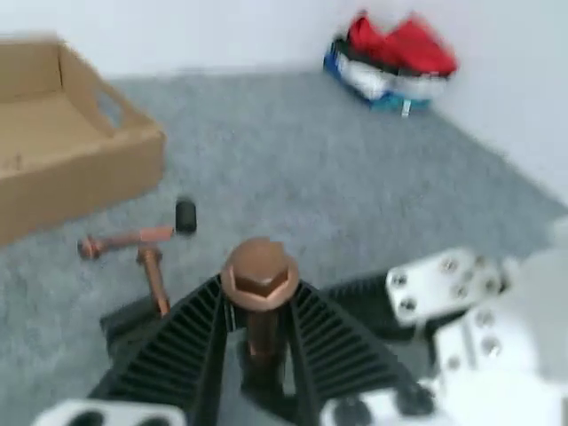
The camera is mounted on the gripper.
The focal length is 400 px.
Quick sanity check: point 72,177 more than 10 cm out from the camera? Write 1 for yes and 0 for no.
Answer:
1
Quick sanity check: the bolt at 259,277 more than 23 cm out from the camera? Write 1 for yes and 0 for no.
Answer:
0
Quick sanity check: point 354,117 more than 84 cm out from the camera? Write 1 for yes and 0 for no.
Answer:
0
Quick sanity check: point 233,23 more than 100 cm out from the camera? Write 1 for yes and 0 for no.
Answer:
0
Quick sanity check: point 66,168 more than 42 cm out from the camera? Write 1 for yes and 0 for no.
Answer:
0
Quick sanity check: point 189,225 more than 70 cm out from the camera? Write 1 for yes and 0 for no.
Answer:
0
